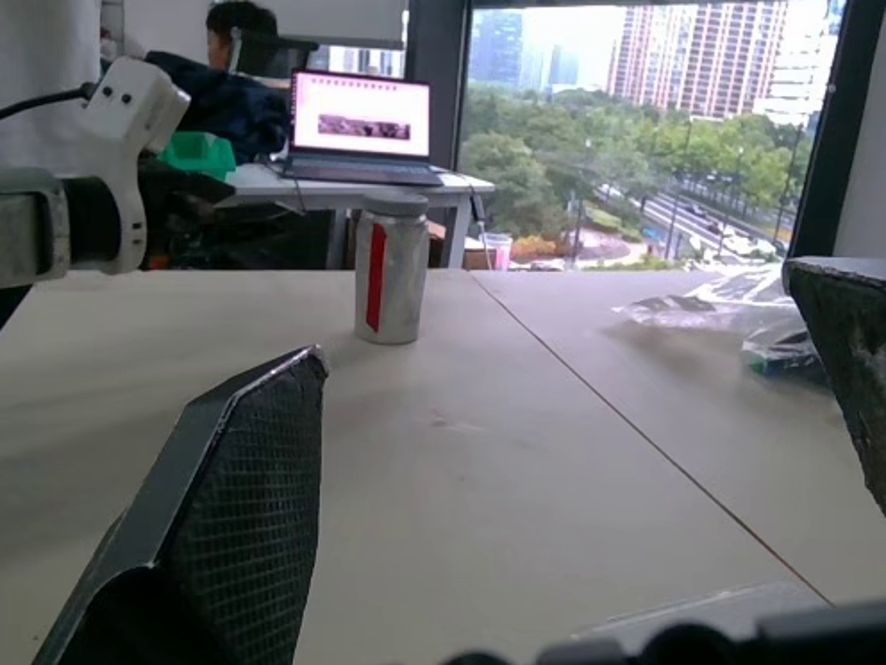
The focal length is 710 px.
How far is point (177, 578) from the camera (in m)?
0.061
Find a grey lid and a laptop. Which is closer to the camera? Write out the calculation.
Grey lid: pixel (395, 202), depth ~ 52.6 cm
Laptop: pixel (359, 129), depth ~ 152.3 cm
Depths: 52.6 < 152.3
Closer: grey lid
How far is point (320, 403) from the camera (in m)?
0.100
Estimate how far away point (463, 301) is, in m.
0.659
